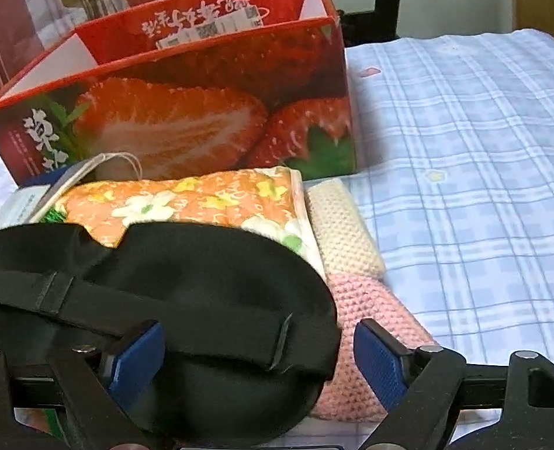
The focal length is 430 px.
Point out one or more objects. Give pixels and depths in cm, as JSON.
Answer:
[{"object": "black eye mask", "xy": [139, 278], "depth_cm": 16.8}, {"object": "open red strawberry box", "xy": [186, 108], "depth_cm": 30.6}, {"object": "checked tablecloth", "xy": [513, 196], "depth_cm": 28.2}, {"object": "orange floral pack", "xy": [197, 202], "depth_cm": 24.1}]

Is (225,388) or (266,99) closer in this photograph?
(225,388)

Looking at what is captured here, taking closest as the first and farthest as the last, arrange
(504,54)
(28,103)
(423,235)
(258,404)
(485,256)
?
(258,404) < (485,256) < (423,235) < (28,103) < (504,54)

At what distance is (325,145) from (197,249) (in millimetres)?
182

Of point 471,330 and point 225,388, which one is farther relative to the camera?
point 471,330

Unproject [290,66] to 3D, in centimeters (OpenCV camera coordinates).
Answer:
(0.9, -10.7, 28.3)

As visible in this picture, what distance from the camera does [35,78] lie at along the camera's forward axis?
386 mm

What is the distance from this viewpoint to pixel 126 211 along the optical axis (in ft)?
0.794

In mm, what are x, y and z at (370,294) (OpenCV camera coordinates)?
(45, 34, 208)

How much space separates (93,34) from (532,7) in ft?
2.212

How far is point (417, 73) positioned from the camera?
45.3 centimetres

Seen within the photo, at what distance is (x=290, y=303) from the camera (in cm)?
15.6

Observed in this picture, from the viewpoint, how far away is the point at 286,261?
167mm

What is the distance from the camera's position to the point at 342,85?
292 mm

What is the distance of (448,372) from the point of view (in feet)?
0.267

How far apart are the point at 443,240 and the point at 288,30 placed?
0.168 meters

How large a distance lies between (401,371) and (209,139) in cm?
26.2

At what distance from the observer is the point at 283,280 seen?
0.161 m
